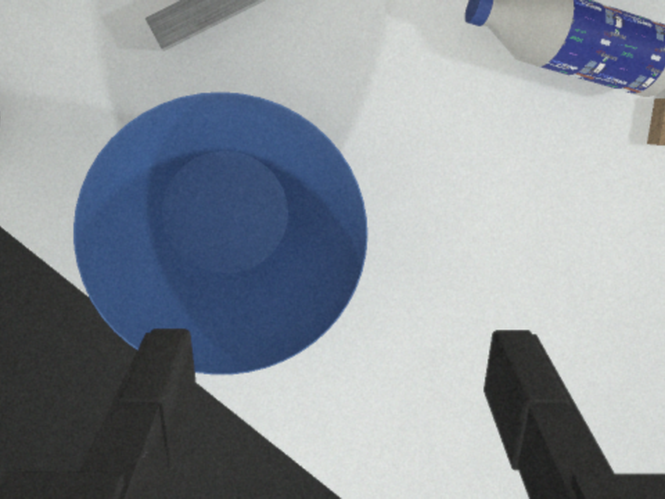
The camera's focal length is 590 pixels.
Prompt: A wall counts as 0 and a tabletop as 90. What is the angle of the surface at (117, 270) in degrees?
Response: 22

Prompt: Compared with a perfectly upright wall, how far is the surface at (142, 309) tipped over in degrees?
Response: 20

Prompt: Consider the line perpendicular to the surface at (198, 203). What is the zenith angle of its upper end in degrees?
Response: 0

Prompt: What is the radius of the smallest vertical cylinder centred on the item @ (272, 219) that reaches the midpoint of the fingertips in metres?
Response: 0.052

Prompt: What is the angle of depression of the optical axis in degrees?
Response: 73

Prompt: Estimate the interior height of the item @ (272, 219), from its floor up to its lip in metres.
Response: 0.121

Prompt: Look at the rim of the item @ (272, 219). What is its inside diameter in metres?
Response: 0.226

